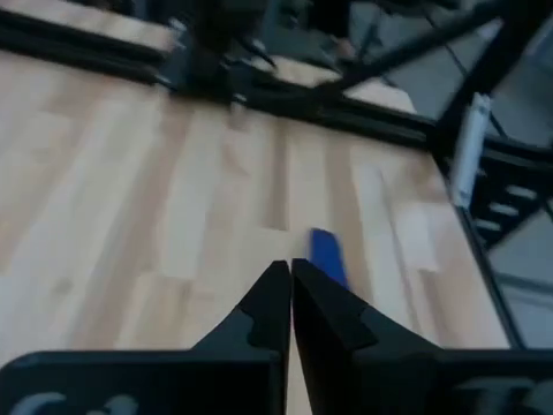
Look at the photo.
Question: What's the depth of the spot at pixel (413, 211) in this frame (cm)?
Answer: That's 48.5 centimetres.

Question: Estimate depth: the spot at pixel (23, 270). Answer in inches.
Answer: Around 11.6 inches.

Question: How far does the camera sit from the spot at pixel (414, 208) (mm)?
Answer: Around 491 millimetres.

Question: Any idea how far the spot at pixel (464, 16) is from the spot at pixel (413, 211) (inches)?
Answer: About 9.5 inches.

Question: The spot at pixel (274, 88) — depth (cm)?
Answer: 57.3 centimetres, roughly.

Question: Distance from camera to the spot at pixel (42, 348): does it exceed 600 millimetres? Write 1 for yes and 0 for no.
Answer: 0

